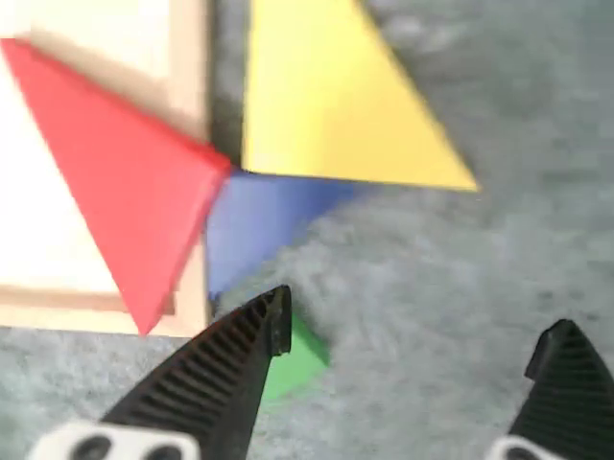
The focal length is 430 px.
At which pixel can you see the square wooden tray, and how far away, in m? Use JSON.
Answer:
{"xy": [191, 77], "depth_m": 0.118}

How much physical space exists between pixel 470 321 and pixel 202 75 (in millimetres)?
127

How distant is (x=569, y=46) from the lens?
0.122 metres

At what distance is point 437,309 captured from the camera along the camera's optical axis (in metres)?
0.163

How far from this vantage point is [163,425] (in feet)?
0.252

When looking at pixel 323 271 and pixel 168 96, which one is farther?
pixel 323 271

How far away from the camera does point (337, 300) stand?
162 millimetres

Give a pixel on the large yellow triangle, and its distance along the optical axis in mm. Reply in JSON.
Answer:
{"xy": [337, 96], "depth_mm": 120}

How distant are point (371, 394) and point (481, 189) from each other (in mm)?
96

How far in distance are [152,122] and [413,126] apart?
74 millimetres

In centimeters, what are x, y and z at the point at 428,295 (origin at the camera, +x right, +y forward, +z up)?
(4.1, 16.0, -2.4)

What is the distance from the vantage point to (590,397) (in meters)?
0.085

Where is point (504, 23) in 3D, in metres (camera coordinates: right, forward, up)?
(0.052, 0.119, 0.057)

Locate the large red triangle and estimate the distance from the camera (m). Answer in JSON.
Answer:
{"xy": [115, 183], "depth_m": 0.129}

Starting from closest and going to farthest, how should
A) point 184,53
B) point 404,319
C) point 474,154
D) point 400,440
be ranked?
1. point 184,53
2. point 474,154
3. point 404,319
4. point 400,440

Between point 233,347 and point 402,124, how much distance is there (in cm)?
7.6

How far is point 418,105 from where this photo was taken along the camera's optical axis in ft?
0.398

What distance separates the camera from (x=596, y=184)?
14.0cm

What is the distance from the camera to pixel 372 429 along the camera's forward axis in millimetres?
190

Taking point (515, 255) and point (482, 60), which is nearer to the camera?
point (482, 60)
